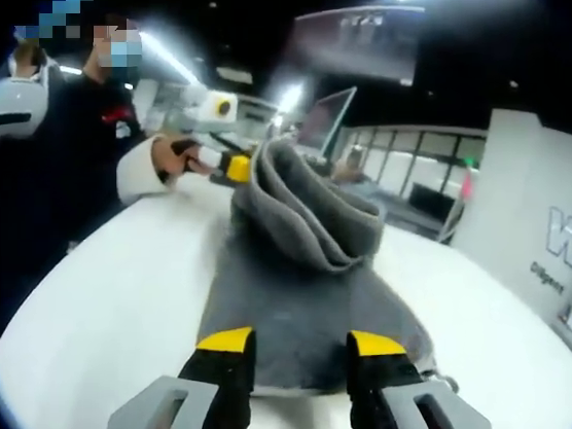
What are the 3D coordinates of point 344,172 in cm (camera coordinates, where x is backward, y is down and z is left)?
(-286.4, -58.1, -78.2)

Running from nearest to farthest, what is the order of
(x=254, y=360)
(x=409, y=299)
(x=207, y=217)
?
1. (x=254, y=360)
2. (x=409, y=299)
3. (x=207, y=217)

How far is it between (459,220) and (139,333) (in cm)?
293.8

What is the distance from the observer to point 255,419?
0.254ft

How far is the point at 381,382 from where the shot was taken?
0.057 meters

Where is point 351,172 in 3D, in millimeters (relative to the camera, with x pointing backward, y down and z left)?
(-2827, -579, -873)

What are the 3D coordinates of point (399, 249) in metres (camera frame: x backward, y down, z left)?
(-0.477, 0.081, -0.276)

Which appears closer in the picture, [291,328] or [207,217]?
[291,328]

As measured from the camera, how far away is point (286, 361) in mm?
99

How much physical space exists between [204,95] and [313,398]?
0.352 m

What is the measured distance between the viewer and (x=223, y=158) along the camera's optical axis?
262 millimetres

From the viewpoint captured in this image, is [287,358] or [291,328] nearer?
[287,358]

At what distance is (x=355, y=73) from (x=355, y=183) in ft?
6.858

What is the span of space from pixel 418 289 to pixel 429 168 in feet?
13.724

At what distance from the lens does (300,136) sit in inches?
34.00

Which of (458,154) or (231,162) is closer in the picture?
(231,162)

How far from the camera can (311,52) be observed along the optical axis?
2.191 feet

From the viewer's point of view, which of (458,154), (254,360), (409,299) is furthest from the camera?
(458,154)

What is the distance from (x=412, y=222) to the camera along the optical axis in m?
2.124

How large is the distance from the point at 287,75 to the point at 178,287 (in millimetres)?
879

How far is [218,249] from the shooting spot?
235 mm

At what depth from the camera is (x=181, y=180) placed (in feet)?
1.486

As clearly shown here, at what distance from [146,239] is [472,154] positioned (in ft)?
13.521
